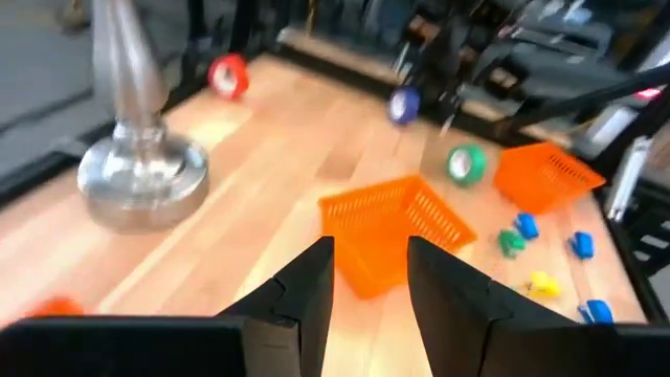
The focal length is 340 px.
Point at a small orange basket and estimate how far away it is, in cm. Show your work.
Pixel: (536, 187)
Edges: (502, 153), (572, 199)
Span in the image = sqrt((572 - 502)^2 + (199 - 153)^2) = 84 px
Real span ≈ 12.9 cm
Depth = focal length * real span / span in the image = 340 * 12.9 / 84 = 52.2 cm
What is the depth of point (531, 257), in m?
0.467
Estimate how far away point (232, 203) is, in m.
0.403
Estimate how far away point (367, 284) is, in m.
0.326
